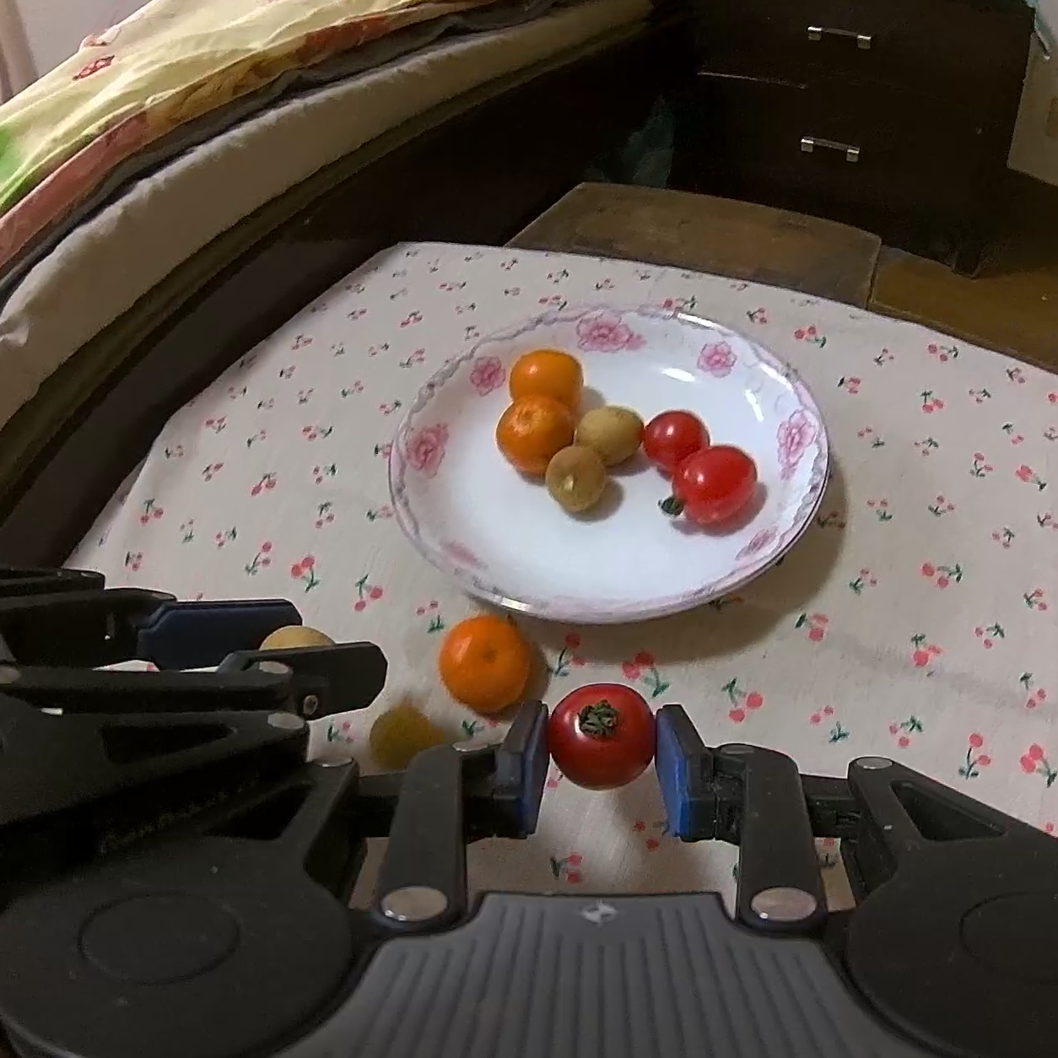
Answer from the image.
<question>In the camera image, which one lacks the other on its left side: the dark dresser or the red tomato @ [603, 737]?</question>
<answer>the red tomato</answer>
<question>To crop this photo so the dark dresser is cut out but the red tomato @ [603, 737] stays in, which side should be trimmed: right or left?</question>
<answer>right</answer>
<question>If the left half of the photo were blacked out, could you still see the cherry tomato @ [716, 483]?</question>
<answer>yes</answer>
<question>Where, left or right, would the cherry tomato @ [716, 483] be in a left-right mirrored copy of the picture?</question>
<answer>left</answer>
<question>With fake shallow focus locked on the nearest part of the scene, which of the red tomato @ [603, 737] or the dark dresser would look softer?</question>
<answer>the dark dresser</answer>
